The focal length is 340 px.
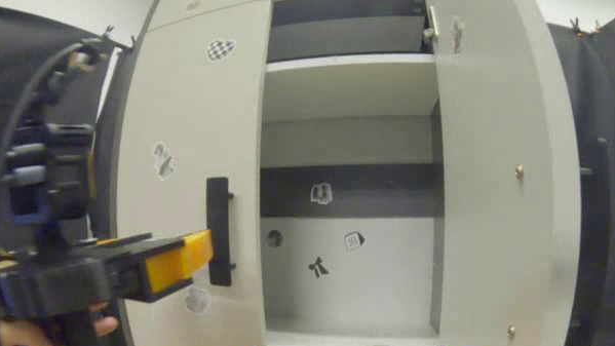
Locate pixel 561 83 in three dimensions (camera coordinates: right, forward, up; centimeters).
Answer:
(10.9, 11.1, 5.2)

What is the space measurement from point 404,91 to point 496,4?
0.383 m

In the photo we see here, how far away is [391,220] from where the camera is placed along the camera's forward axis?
0.660 meters

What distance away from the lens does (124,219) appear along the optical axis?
45.5cm

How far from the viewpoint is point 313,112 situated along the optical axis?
65.9 cm

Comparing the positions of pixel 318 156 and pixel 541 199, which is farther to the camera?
pixel 318 156

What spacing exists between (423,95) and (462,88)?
11.34 inches

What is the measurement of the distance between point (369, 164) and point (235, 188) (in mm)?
348

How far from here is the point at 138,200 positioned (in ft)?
1.483

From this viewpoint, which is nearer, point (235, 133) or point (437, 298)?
point (235, 133)

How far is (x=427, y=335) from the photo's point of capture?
0.477 meters

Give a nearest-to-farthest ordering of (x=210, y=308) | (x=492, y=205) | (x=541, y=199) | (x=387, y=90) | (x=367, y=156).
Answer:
(x=541, y=199) → (x=492, y=205) → (x=210, y=308) → (x=387, y=90) → (x=367, y=156)

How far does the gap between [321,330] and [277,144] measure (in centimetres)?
45.8

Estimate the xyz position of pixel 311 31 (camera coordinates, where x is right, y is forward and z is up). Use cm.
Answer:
(0.0, 58.5, 31.3)

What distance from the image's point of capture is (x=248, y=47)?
17.91 inches

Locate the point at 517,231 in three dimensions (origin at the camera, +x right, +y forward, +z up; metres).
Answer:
(0.110, 0.144, -0.031)

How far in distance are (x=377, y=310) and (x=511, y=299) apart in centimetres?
56.6

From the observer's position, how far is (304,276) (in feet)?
2.280

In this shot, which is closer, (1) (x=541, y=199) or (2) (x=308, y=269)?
(1) (x=541, y=199)

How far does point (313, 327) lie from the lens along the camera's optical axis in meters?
0.589

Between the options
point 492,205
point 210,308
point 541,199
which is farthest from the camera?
point 210,308

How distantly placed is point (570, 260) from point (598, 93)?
1142mm

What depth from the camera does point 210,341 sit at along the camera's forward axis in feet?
1.338
